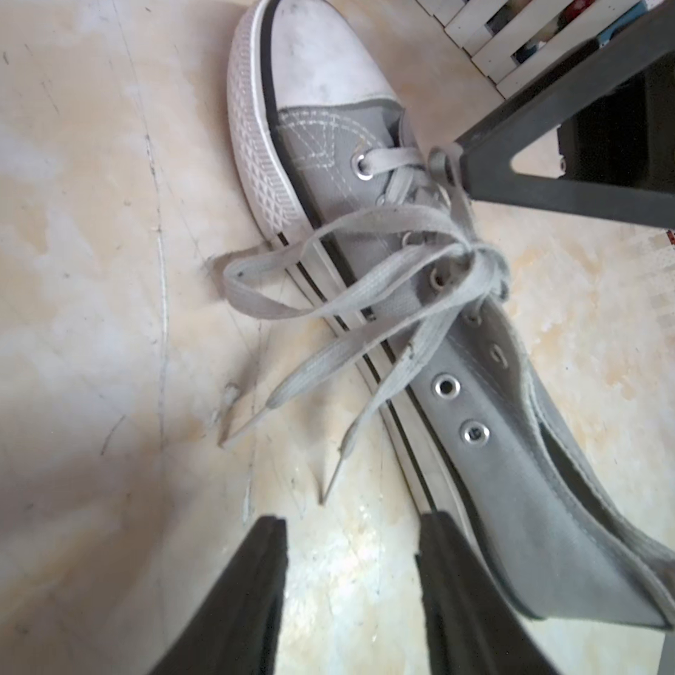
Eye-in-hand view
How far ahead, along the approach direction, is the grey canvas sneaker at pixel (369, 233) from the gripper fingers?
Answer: Approximately 72 millimetres.
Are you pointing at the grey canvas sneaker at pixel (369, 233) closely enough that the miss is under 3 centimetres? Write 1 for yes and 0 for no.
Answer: 0
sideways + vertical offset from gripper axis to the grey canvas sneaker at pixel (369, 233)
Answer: Right: 7 millimetres; up: 46 millimetres.
